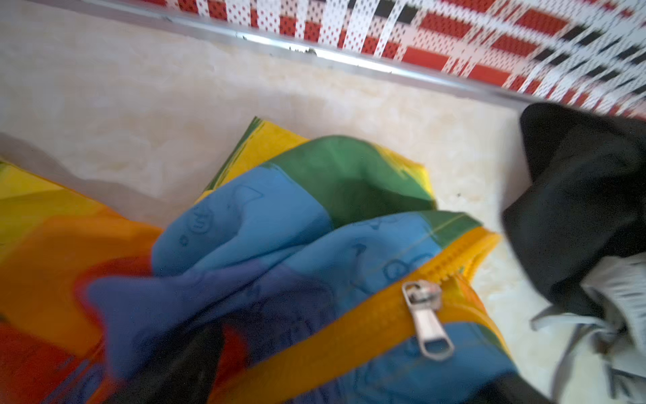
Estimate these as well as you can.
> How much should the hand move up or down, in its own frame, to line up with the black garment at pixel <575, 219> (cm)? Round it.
It's 4 cm down in the gripper's frame.
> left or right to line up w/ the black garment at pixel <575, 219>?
Right, judging by the image.
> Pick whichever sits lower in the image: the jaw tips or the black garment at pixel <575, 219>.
In the image, the jaw tips appear lower than the black garment at pixel <575, 219>.
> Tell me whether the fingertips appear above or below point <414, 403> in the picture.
In the picture, the fingertips are above point <414, 403>.
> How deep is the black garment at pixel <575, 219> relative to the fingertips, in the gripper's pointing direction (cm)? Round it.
14 cm.
